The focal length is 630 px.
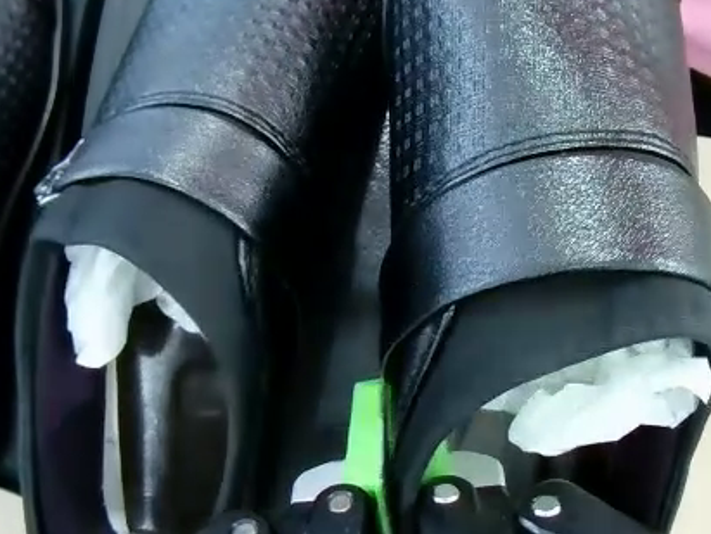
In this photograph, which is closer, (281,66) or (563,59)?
(563,59)

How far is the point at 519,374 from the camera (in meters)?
0.095

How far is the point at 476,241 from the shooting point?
0.103 meters

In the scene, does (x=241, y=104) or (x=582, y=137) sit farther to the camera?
(x=241, y=104)

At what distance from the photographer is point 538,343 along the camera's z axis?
0.095 meters

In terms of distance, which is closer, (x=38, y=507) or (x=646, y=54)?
(x=646, y=54)

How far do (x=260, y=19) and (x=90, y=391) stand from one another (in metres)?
0.117

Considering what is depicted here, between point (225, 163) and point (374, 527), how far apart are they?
79 millimetres

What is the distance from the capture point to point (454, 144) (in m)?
0.113

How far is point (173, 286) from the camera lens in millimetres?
121

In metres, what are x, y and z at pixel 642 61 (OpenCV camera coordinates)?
(0.057, -0.041, 0.111)

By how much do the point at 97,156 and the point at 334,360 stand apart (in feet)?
0.369

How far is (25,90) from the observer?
201 millimetres

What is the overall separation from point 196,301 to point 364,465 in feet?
0.150

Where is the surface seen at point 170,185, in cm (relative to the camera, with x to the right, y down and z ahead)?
(-3.8, -1.6, 12.3)

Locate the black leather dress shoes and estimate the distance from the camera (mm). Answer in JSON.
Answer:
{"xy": [535, 80], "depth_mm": 109}

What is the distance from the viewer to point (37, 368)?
0.153 m

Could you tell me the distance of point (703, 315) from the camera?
9.2 cm
